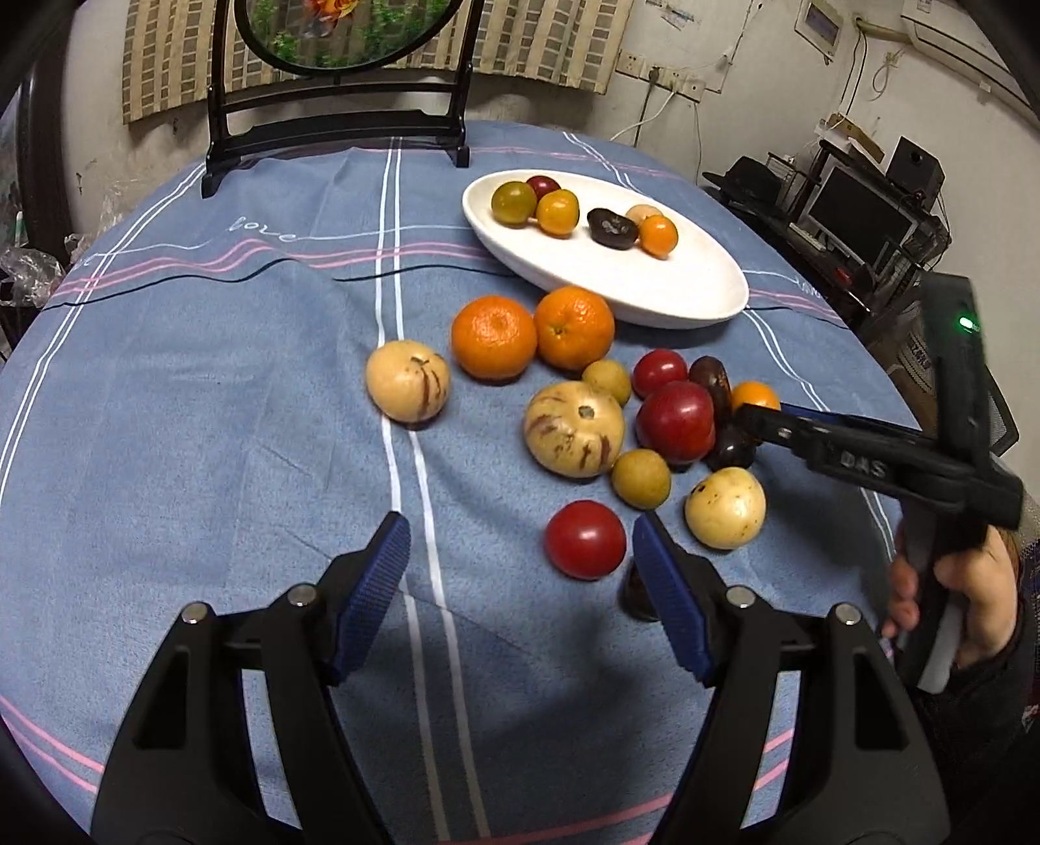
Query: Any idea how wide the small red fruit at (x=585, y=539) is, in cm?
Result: About 3.1 centimetres across.
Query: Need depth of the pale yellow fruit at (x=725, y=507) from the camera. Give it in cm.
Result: It's 15.2 centimetres away.
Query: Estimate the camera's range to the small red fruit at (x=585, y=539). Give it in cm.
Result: I'd say 13.9 centimetres.
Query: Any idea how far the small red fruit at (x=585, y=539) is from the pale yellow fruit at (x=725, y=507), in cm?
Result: My estimate is 6.6 centimetres.
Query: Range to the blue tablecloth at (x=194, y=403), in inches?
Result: Approximately 6.2 inches.
